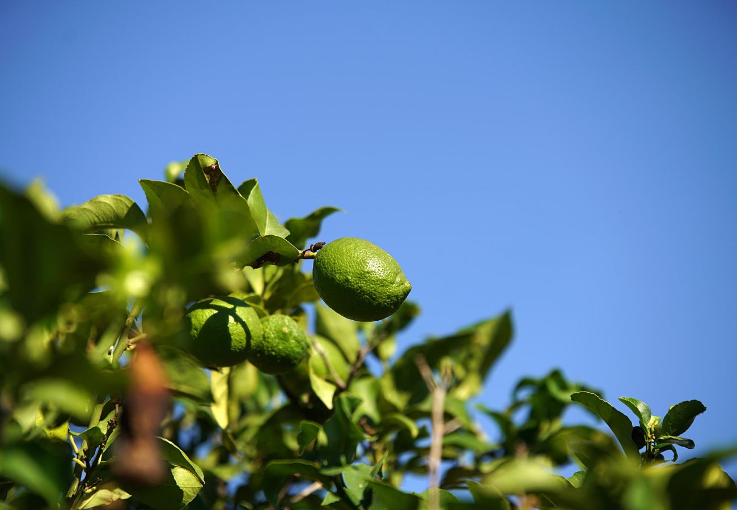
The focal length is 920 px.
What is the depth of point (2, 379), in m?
0.405
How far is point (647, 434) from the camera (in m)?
0.561
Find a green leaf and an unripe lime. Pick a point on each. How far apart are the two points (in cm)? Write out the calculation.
Green leaf: pixel (107, 215), depth ≈ 61.4 cm
Unripe lime: pixel (359, 279), depth ≈ 60.5 cm
Difference across the image ≈ 17.3 cm
Depth difference = 61.4 - 60.5 = 0.9 cm
Total distance = sqrt(difference across the image^2 + depth difference^2) = sqrt(17.3^2 + 0.9^2) = 17.3 cm
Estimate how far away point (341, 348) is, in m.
0.832
